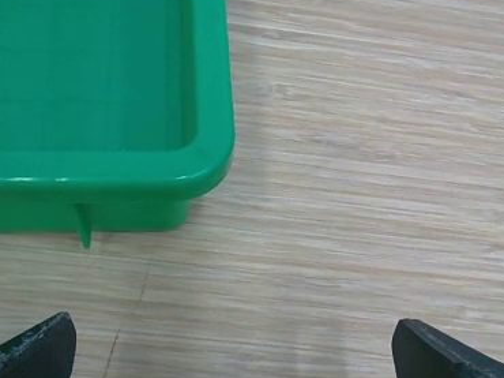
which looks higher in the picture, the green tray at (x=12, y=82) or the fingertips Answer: the green tray at (x=12, y=82)
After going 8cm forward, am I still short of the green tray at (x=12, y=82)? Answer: yep
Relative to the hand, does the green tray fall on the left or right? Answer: left
